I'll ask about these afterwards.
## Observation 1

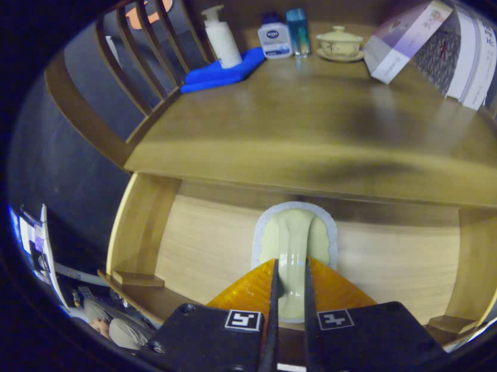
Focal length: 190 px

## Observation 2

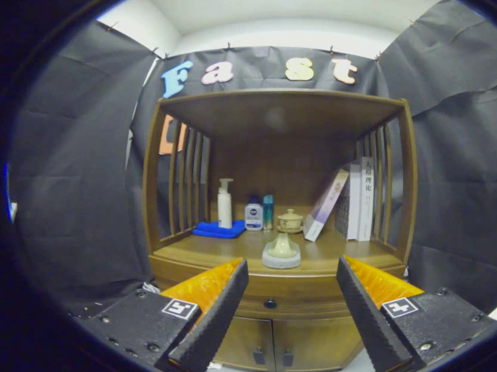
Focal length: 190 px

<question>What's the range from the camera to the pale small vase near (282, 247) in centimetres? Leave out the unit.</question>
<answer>34.5</answer>
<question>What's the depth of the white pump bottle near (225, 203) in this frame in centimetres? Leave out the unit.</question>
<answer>61.7</answer>
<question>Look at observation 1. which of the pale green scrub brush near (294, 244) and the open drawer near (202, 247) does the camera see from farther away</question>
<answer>open drawer</answer>
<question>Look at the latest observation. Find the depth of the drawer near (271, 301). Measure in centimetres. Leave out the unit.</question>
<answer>29.7</answer>
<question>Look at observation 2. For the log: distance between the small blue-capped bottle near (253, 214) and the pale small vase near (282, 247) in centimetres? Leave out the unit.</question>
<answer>29.7</answer>
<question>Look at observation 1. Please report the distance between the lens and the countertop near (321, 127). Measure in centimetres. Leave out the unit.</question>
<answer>17.0</answer>
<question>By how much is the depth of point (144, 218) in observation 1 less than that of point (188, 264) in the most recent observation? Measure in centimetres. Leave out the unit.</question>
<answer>7.6</answer>
